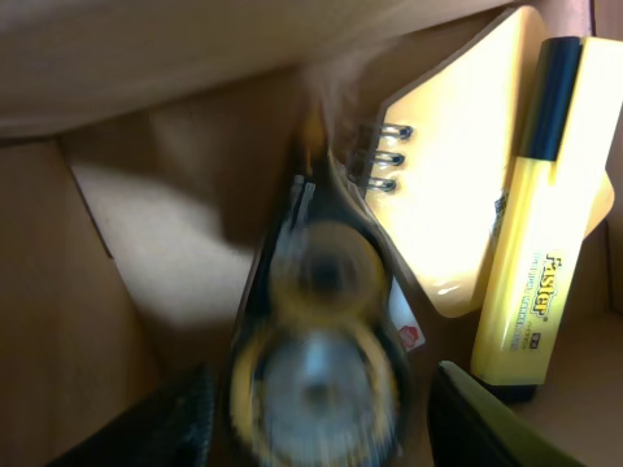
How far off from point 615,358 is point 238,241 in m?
0.142

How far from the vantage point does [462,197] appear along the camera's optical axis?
131 millimetres

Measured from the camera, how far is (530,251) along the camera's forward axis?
127 millimetres

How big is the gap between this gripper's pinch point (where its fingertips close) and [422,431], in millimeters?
71

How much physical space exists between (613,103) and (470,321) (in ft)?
0.273

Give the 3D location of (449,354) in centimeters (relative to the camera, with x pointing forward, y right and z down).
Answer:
(16.1, 5.3, 4.7)

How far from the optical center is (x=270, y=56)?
113 millimetres

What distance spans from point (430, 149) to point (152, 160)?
0.282ft

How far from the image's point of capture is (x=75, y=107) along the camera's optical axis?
3.77 inches

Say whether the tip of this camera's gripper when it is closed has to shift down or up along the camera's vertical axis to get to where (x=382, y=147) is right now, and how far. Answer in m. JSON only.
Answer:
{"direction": "up", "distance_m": 0.059}

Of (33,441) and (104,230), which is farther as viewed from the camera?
(104,230)

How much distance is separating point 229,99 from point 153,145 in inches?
1.09

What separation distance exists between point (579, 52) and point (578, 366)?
10.8 centimetres

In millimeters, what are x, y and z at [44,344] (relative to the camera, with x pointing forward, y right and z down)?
(95, -60, 25)

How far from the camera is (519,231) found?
0.128 meters

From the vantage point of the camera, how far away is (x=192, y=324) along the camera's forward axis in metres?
0.151

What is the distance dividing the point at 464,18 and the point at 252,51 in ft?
0.247

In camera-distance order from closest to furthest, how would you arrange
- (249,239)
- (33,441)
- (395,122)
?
(33,441)
(395,122)
(249,239)

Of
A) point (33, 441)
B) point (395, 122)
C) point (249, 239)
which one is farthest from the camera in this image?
point (249, 239)

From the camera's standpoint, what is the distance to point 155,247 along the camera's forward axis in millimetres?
142

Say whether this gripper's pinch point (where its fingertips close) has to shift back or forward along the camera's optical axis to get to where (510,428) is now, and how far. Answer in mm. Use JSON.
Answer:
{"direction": "back", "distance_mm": 32}

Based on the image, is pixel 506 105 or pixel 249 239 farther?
pixel 249 239

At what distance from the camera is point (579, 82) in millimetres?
113

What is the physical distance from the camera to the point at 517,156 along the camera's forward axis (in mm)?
130

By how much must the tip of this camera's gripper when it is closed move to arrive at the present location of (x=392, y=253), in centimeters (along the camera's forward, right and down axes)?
(4.2, 2.6, -2.7)

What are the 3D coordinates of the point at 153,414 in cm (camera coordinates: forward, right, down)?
(6.8, -2.5, 2.9)
